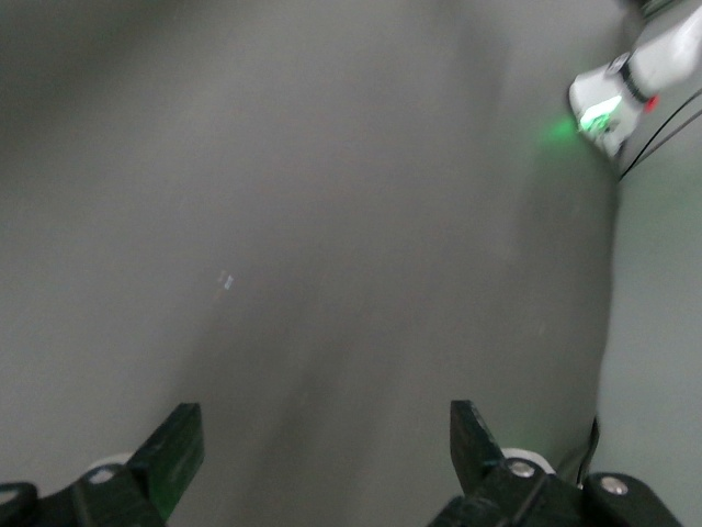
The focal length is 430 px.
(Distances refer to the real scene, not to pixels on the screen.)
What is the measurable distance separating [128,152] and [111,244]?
0.105 metres

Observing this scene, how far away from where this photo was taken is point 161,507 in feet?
0.407

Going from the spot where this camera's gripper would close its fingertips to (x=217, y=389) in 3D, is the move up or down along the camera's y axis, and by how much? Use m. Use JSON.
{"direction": "down", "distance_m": 0.070}

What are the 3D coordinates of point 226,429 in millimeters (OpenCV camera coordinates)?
(-139, 175, 459)

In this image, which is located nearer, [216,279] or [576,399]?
[216,279]

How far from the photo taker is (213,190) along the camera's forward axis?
0.502 meters

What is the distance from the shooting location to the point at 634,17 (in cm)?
137.9

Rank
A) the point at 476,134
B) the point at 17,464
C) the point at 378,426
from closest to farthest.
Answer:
the point at 17,464, the point at 378,426, the point at 476,134

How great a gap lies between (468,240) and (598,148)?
0.585 meters

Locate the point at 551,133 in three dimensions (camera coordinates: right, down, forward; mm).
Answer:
(441, -302, 948)

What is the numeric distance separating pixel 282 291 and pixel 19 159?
294 mm

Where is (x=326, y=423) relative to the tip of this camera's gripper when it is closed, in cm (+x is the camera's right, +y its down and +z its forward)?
(-2.4, 12.9, 35.8)

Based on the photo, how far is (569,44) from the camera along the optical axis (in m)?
1.088

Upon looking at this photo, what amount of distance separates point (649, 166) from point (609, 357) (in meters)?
0.482

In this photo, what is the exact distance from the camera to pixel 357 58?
669 millimetres

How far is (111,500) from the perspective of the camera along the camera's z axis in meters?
0.094

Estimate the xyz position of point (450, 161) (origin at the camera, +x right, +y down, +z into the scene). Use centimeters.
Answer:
(16.7, -18.6, 74.3)

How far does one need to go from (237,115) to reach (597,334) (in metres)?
0.814

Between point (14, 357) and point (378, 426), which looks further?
point (378, 426)

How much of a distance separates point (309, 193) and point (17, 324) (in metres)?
0.347

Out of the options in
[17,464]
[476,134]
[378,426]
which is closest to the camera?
[17,464]

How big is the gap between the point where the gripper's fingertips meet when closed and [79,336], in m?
0.348

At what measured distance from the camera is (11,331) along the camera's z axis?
14.84 inches

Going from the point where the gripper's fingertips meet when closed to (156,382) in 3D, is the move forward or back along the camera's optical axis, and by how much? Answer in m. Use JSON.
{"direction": "forward", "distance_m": 0.267}

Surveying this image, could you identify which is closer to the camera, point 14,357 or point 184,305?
point 14,357

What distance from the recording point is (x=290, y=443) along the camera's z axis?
49.4 cm

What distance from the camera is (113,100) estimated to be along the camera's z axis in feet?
1.514
